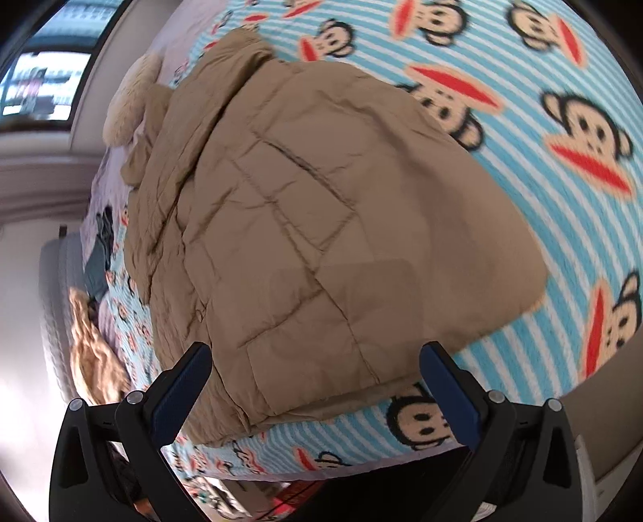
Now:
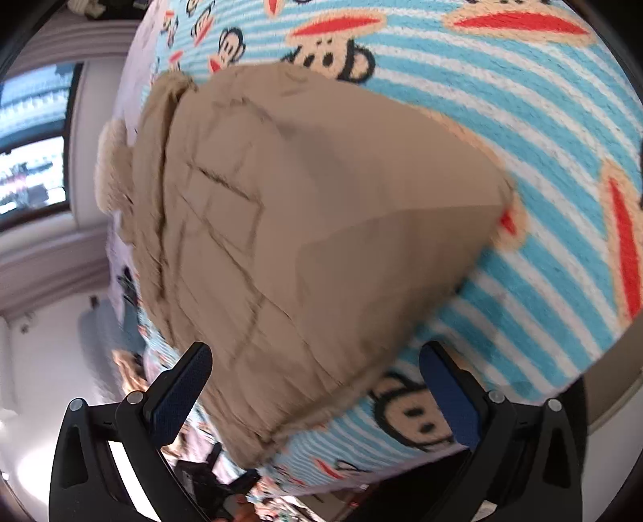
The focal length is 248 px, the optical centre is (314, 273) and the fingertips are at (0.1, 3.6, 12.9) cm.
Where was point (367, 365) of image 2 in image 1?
[413, 372]
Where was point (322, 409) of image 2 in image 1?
[347, 402]
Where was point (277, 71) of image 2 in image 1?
[411, 105]
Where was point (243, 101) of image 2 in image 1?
[361, 109]
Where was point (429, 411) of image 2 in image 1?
[435, 417]
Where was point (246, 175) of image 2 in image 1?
[346, 179]
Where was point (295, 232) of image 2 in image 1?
[387, 250]
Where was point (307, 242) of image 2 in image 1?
[397, 258]
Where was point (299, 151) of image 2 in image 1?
[420, 189]
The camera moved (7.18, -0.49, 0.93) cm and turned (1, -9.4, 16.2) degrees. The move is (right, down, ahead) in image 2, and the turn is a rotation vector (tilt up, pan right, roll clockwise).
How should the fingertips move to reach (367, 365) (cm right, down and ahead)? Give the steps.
In image 1: (413, 372)
Lens distortion: too large to triangulate
Depth by eye ≈ 11.5 cm
Right of the camera ≈ 2.6 cm
Down from the camera ≈ 4.5 cm
From the fingertips = (right, down, depth) − fingertips = (2.6, 4.5, 11.5) − (0.1, 3.6, 12.9) = (2.5, 0.9, -1.4) cm
Would closing now pinch that exact spot? maybe
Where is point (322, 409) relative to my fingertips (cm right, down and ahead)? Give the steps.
In image 1: (347, 402)
Lens distortion: significant, but it mostly cancels in the depth
With the camera's turn undone = (347, 402) rotated by (-1, 9.4, -16.2) degrees = (428, 393)
Shift in x = 428 − 322 = 106 px
Pixels from centre = 428 − 314 = 114 px
Depth = (focal length × move right − pixels from centre × move ahead) / shift = (248 × 7.18 − 114 × 0.93) / 106 = (1780.64 − 106.02) / 106 = 1674.62 / 106 = 15.8 cm
Right of the camera ≈ 0.6 cm
Down from the camera ≈ 9.7 cm
From the fingertips = (right, down, depth) − fingertips = (0.6, 9.7, 15.8) − (0.1, 3.6, 12.9) = (0.5, 6.1, 2.9) cm
Would closing now pinch that exact spot? no
